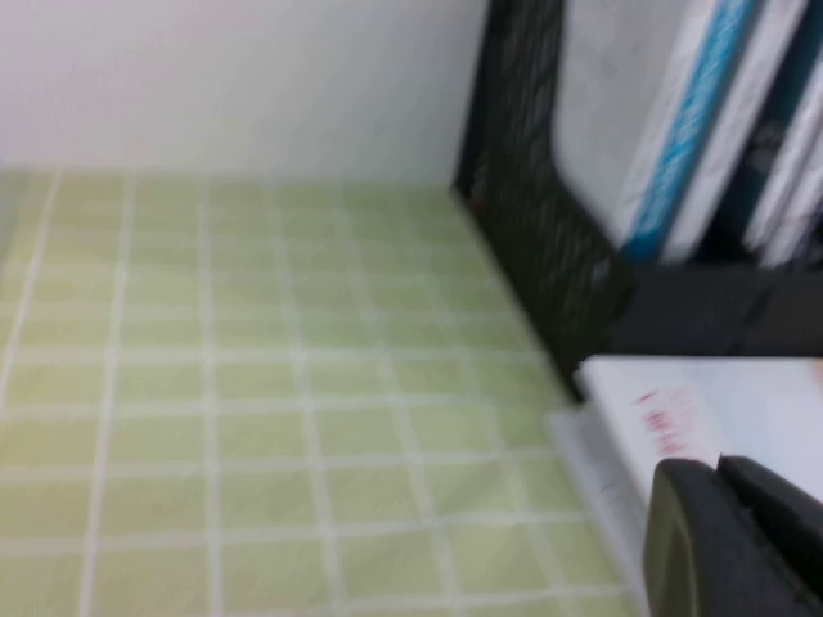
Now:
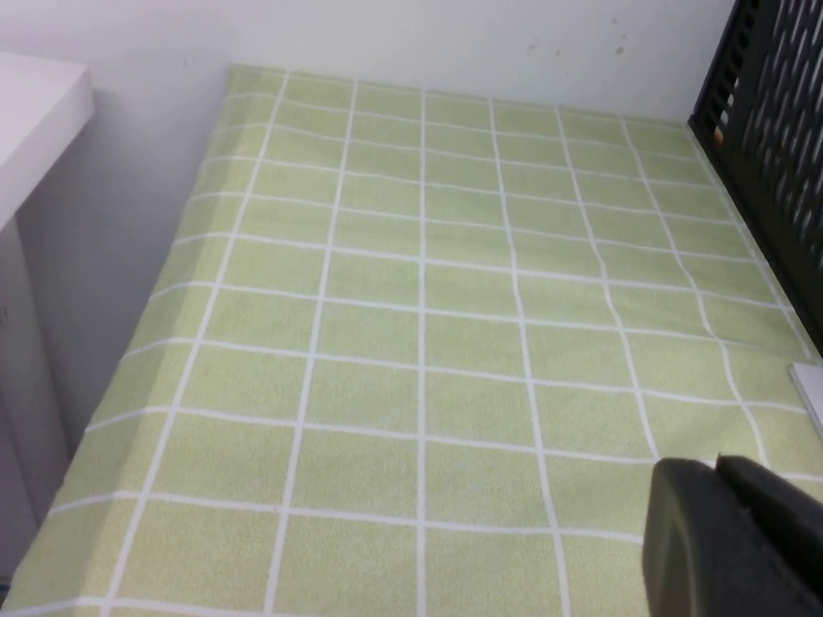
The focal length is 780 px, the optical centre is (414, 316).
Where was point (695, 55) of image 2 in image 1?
[449, 129]
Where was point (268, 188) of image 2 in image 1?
[42, 301]
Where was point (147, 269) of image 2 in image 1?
out of view
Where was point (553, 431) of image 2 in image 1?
[338, 512]
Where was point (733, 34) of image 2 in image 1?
[478, 109]
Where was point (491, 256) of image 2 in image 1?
[276, 343]
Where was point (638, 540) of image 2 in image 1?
[415, 604]
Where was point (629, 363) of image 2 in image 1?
[405, 432]
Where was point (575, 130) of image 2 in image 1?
[352, 204]
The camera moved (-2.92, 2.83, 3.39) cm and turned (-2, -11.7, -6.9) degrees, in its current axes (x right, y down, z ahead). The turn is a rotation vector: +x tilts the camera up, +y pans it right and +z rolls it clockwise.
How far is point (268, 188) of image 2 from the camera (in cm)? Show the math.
Same point in image 1: (42, 301)
Lens distortion: small
With the camera's turn undone = (42, 301) rotated by (2, 11.7, 6.9) degrees = (227, 243)
Parallax in y = 243 - 188 = 55 px
Pixels from centre = 243 - 316 = -73 px
Depth = (focal length × move down - pixels from centre × move ahead) / parallax = (780 × 2.83 - (-73) × 3.39) / 55 = (2207.4 - (-247.47)) / 55 = 2454.87 / 55 = 44.6 cm
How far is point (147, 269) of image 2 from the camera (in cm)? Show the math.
Same point in image 1: out of view, so can't triangulate
Depth ≈ 67.0 cm
